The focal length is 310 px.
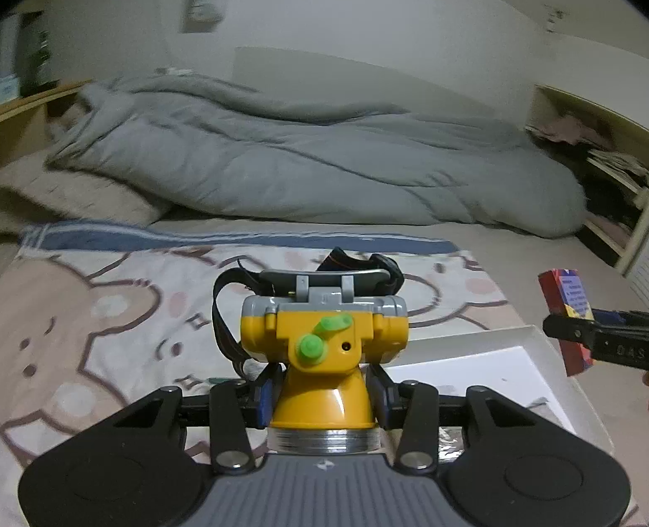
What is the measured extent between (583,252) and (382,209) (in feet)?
2.965

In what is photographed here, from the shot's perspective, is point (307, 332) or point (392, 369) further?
point (392, 369)

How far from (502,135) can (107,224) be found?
4.514 ft

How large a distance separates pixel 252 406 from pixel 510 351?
1.650ft

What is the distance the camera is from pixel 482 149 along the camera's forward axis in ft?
3.361

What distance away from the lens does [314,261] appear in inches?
20.92

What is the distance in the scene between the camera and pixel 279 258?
0.517m

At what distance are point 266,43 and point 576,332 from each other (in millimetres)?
1193

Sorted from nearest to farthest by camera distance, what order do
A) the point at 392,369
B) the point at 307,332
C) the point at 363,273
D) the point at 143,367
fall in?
the point at 307,332
the point at 363,273
the point at 143,367
the point at 392,369

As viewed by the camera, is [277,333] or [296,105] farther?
[296,105]

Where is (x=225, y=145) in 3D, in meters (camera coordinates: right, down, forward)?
(-0.231, -0.283, 0.679)

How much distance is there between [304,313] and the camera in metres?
0.118

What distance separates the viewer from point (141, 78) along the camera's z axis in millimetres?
661

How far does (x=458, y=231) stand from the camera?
81.9 centimetres

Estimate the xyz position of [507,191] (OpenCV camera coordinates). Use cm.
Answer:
(59.0, -24.8, 87.4)

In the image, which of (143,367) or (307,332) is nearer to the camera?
(307,332)

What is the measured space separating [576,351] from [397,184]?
65.2cm

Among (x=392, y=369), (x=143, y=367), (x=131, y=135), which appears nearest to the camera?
(x=143, y=367)

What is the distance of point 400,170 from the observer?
77.2 centimetres

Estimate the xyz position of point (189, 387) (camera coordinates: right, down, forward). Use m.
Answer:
(-0.160, 0.143, 0.323)

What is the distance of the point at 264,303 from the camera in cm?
12.8

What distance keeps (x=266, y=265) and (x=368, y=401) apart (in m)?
0.409

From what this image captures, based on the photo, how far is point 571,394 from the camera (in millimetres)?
343
